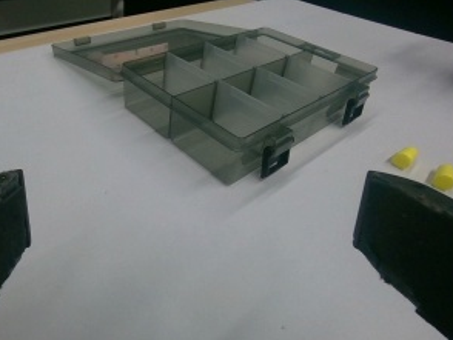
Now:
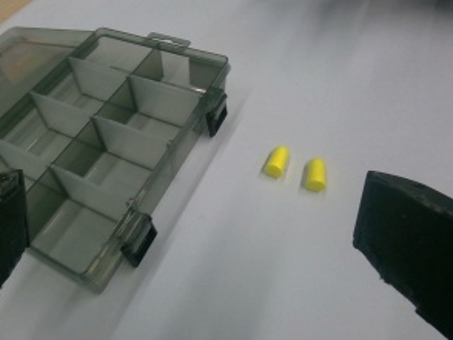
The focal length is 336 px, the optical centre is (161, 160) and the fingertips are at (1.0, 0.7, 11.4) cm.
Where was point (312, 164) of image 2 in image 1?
[442, 167]
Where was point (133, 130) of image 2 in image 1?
[289, 81]
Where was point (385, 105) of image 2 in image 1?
out of view
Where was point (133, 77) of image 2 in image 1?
[292, 56]
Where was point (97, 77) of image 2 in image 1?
[258, 51]
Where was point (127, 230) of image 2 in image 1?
[275, 134]
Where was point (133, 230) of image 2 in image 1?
[279, 138]
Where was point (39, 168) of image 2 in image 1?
[209, 79]
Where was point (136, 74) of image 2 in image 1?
[294, 56]
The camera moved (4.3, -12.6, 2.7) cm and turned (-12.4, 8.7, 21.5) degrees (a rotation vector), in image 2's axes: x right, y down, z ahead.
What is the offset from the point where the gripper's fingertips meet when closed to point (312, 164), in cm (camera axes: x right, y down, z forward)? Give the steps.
Same point in image 1: (442, 167)
Lens distortion: small
Without the rotation = (442, 167) rotated by (12.4, -8.7, -21.5) degrees = (348, 8)
Disparity in y = 8 − 164 = -156 px
Pixels from centre = 8 − 160 = -152 px
Depth = (focal length × move down − pixels from centre × move ahead) ÷ disparity = (336 × (-12.6) − (-152) × 2.7) ÷ (-156) = (-4233.6 − (-410.4)) ÷ (-156) = -3823.2 ÷ (-156) = 24.5 cm
Right of the camera = (x − centre x) × depth ÷ focal length = (312 − 161) × 24.5 ÷ 336 = 11.0 cm
Down from the camera = (y − centre y) × depth ÷ focal length = (164 − 160) × 24.5 ÷ 336 = 0.3 cm
From the fingertips = (right, down, depth) − fingertips = (11.0, 0.3, 24.5) − (1.0, 0.7, 11.4) = (10.0, -0.4, 13.1) cm
Between the fingers? no
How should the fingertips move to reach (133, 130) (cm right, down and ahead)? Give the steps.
Same point in image 1: (289, 81)
Lens distortion: small
Without the rotation = (289, 81) rotated by (12.4, -8.7, -21.5) degrees = (190, -30)
Disparity in y = -30 − 130 = -160 px
Pixels from centre = -30 − 160 = -190 px
Depth = (focal length × move down − pixels from centre × move ahead) ÷ disparity = (336 × (-12.6) − (-190) × 2.7) ÷ (-160) = (-4233.6 − (-513)) ÷ (-160) = -3720.6 ÷ (-160) = 23.3 cm
Right of the camera = (x − centre x) × depth ÷ focal length = (133 − 161) × 23.3 ÷ 336 = -1.9 cm
Down from the camera = (y − centre y) × depth ÷ focal length = (130 − 160) × 23.3 ÷ 336 = -2.1 cm
From the fingertips = (right, down, depth) − fingertips = (-1.9, -2.1, 23.3) − (1.0, 0.7, 11.4) = (-2.9, -2.8, 11.9) cm
Between the fingers? no
